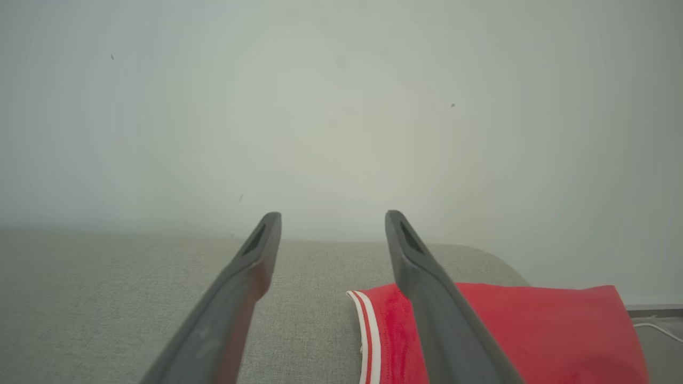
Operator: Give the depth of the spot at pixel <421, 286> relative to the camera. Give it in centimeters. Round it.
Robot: ~8 cm
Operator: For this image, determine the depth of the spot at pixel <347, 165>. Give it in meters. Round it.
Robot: ~0.47 m
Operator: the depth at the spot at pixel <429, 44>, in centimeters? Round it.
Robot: ~40 cm
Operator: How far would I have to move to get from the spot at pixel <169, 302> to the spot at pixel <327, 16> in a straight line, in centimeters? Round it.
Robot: ~42 cm
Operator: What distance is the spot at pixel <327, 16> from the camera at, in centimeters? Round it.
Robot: ~38 cm
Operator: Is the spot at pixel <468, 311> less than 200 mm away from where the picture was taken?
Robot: Yes
